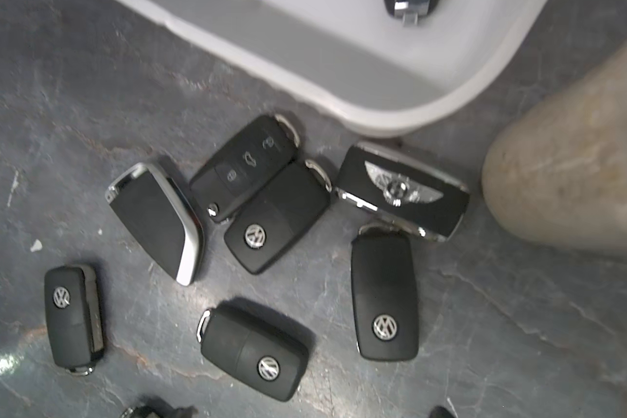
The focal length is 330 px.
fingertip-to-black car key at (251, 351) distance ... 0.10 m
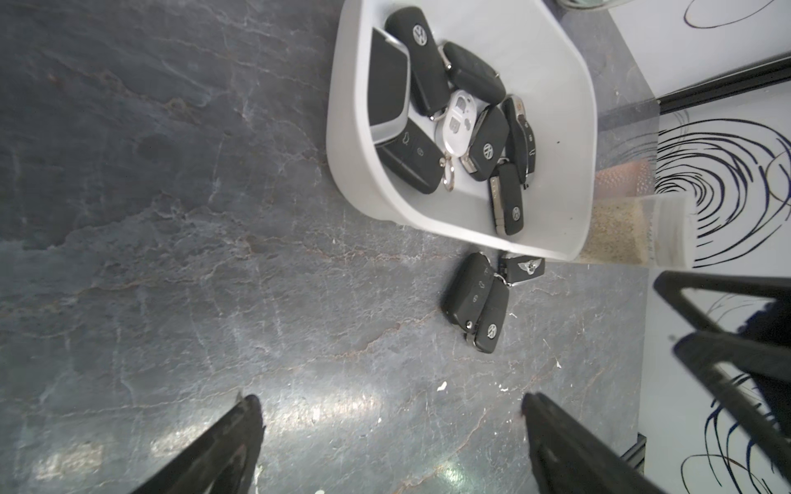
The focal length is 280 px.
fingertip-to-translucent cup at (633, 231) distance ... 0.27 m
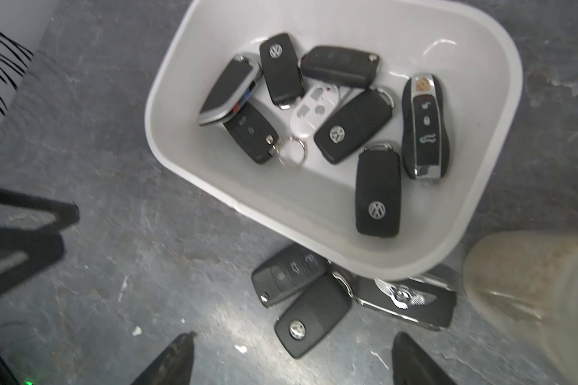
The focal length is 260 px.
fingertip-to-translucent cup at (560, 320) distance ... 0.09 m
